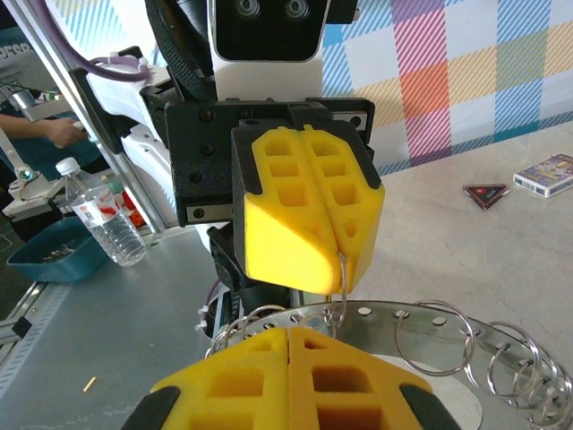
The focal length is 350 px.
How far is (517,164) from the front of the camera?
1.940ft

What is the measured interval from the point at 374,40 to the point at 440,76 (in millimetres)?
146

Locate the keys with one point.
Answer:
[380,315]

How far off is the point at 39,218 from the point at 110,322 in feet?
2.58

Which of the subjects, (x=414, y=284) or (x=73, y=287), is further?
(x=73, y=287)

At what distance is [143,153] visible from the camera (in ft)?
1.50

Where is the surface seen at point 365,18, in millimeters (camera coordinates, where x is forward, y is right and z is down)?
(588, 140, -333)

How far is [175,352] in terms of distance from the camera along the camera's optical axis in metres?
0.48

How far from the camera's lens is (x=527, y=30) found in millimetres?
611

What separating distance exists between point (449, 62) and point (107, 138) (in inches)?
23.21

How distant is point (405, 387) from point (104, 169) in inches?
51.95

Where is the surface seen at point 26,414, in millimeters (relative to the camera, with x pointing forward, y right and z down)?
(474, -347, 269)

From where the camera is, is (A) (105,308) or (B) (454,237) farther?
(A) (105,308)

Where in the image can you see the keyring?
(344, 290)

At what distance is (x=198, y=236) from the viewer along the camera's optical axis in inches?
28.10

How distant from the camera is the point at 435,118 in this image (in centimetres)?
69.2

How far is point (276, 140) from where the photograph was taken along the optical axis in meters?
0.13

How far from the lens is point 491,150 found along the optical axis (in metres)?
0.65

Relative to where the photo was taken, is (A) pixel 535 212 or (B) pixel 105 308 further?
(B) pixel 105 308
